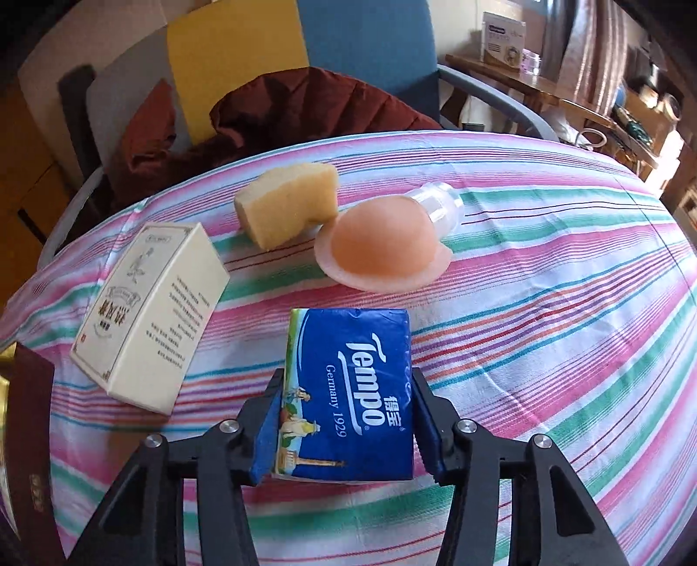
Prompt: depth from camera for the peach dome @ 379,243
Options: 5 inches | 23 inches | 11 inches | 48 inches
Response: 5 inches

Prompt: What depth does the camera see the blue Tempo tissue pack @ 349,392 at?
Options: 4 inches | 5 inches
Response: 4 inches

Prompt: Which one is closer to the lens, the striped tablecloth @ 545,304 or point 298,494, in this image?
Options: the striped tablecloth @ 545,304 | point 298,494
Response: point 298,494

